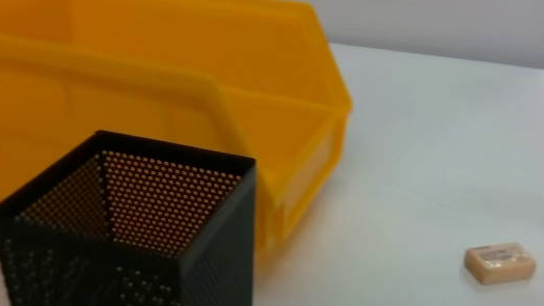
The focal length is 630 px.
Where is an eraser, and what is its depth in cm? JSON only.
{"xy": [500, 262], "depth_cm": 35.8}
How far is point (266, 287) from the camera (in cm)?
35.5
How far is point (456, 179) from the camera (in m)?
0.463
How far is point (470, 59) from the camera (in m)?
0.699
